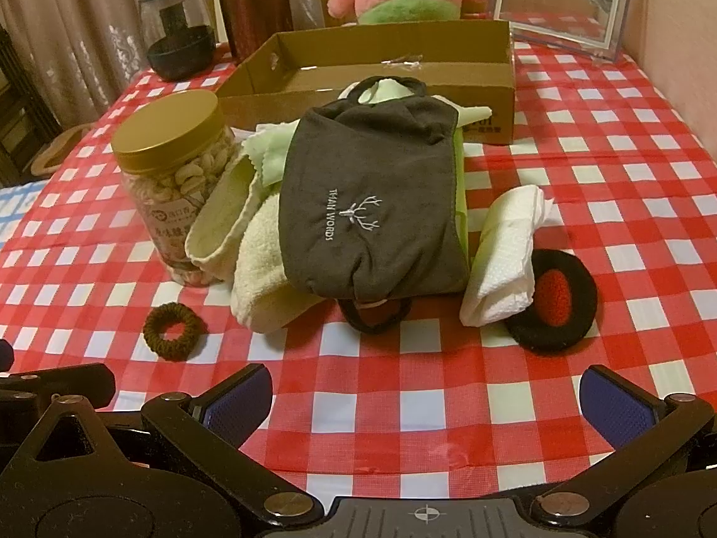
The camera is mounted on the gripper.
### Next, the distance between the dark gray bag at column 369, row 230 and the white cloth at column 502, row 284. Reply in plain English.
It's about 8.6 cm.

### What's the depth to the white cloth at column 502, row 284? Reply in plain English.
It's roughly 28.3 cm from the lens.

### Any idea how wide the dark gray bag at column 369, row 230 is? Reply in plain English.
I'd put it at 11.0 cm.

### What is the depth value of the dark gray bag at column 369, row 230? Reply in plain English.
I'd estimate 27.2 cm.

